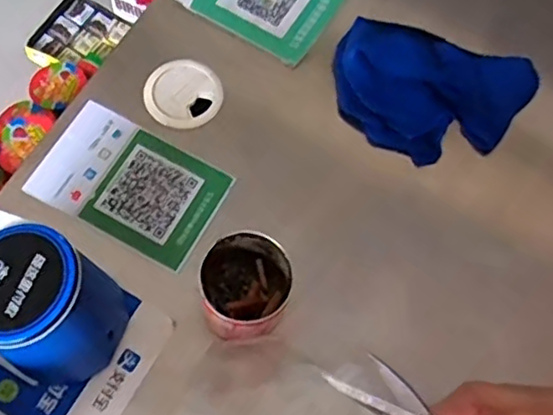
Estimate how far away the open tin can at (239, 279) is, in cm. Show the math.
Edges: (243, 230), (243, 340)
Physical size: about 8.0 cm
Apparent size = 340 - 230 = 110 px
Focal length: about 620 px
Distance from the camera = focal length * physical size / apparent size = 620 * 8.0 / 110 = 45.1 cm
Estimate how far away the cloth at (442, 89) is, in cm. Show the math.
Edges: (334, 52), (527, 105)
Physical size: about 17.6 cm
Apparent size = sqrt((527 - 334)^2 + (105 - 52)^2) = 200 px
Distance from the camera = focal length * physical size / apparent size = 620 * 17.6 / 200 = 54.6 cm
